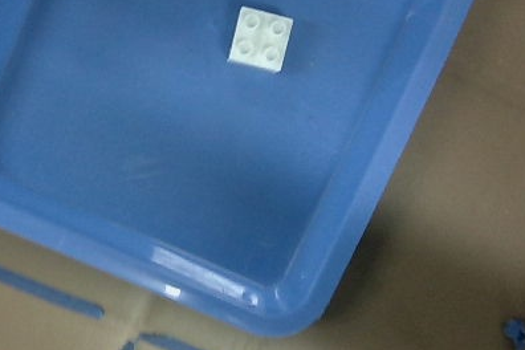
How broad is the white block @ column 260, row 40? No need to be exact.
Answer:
0.03 meters
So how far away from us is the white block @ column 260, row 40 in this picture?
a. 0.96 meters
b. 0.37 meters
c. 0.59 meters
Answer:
b
